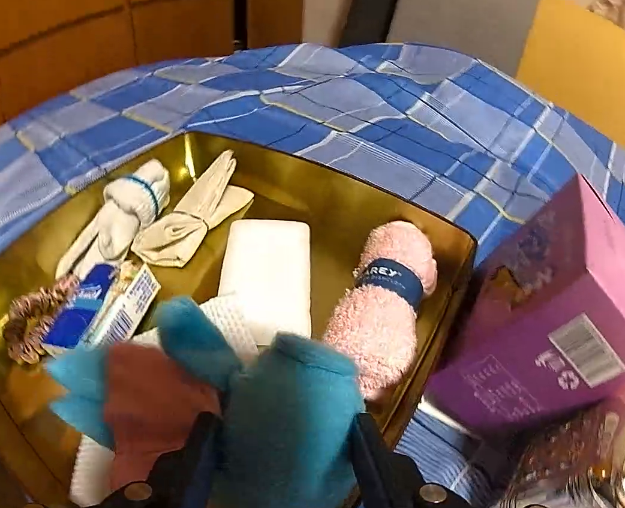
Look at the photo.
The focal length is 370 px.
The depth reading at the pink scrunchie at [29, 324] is 20 cm.
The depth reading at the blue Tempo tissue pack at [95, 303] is 19 cm.
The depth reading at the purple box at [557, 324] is 11 cm.
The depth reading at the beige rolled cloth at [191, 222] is 26 cm.
